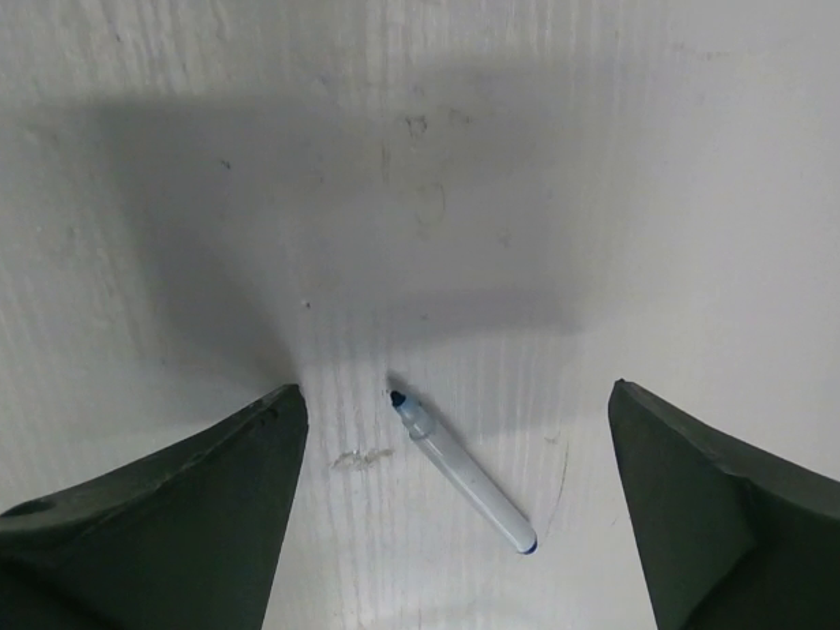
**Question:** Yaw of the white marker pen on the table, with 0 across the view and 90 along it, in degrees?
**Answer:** 57

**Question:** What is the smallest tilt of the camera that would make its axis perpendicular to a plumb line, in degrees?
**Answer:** 58

